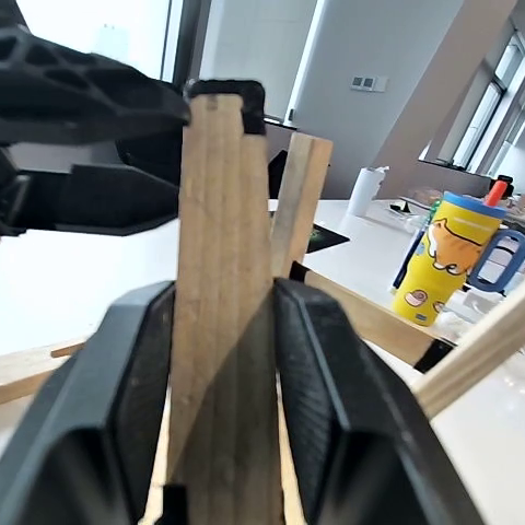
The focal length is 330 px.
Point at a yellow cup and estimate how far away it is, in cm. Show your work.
Position in the image: (463, 234)
Endpoints: (440, 311), (494, 208)
Size in the image = √((494 - 440)² + (311 - 208)²) = 116 px
Real size ≈ 17.8 cm
Depth = focal length · real size / size in the image = 330 · 17.8 / 116 = 50.6 cm
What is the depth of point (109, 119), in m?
0.088
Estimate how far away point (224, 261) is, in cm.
9.8
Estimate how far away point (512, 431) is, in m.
0.374
